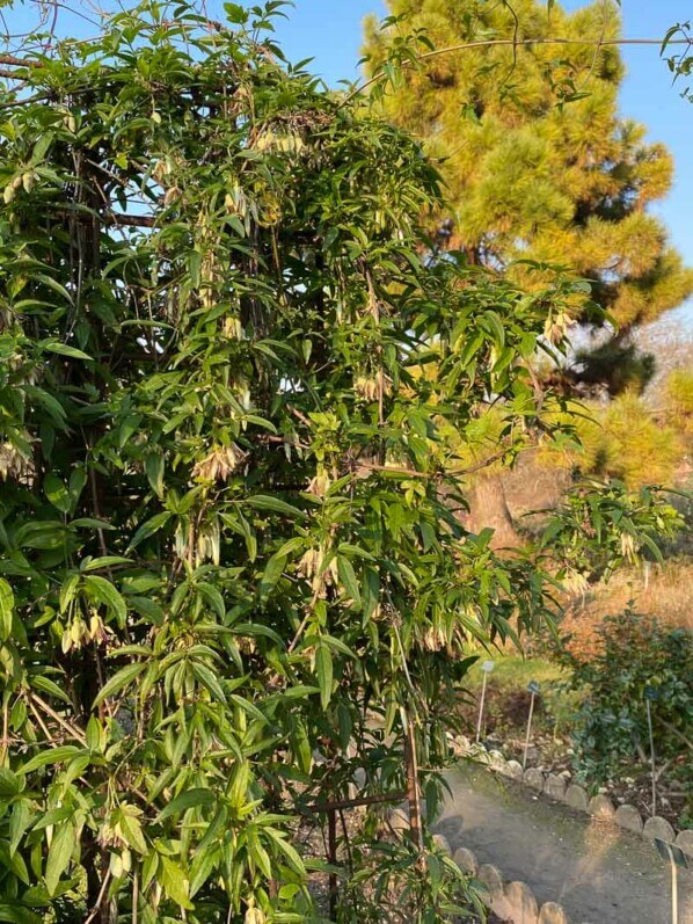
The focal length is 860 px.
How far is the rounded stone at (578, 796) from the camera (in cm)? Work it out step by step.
Opposite edges: (576, 783), (576, 810)
Actual size ~ 12.4 cm
Apparent size = 810 - 783 = 27 px
Depth = focal length * actual size / apparent size = 860 * 12.4 / 27 = 395.0 cm
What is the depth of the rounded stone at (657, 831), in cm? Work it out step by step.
Opposite edges: (642, 831), (674, 831)
Actual size ~ 13.5 cm
Apparent size = 674 - 642 = 32 px
Depth = focal length * actual size / apparent size = 860 * 13.5 / 32 = 362.8 cm
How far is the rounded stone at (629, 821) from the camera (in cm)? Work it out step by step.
Opposite edges: (629, 804), (629, 831)
Actual size ~ 11.8 cm
Apparent size = 831 - 804 = 27 px
Depth = focal length * actual size / apparent size = 860 * 11.8 / 27 = 375.9 cm
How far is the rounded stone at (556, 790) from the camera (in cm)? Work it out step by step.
Opposite edges: (554, 775), (554, 800)
Actual size ~ 12.8 cm
Apparent size = 800 - 775 = 25 px
Depth = focal length * actual size / apparent size = 860 * 12.8 / 25 = 440.3 cm
